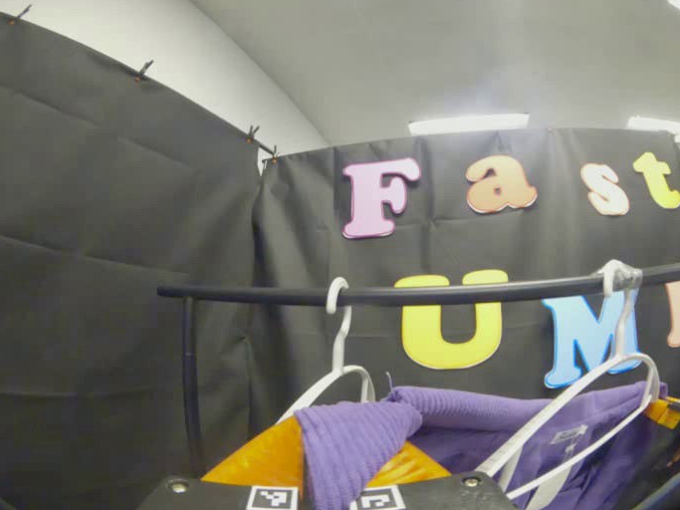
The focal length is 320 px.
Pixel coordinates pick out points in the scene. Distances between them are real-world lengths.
The vector from point column 362, row 252 to point column 385, row 372 has a length of 43 centimeters.
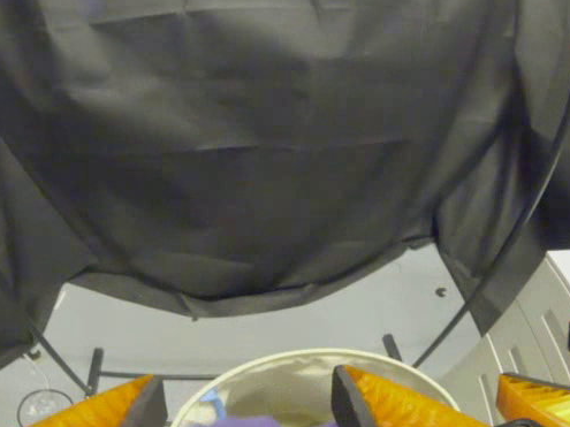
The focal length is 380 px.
The vector from point column 226, row 92 to the pale floor seen at column 305, row 317 has a length of 94 centimeters.
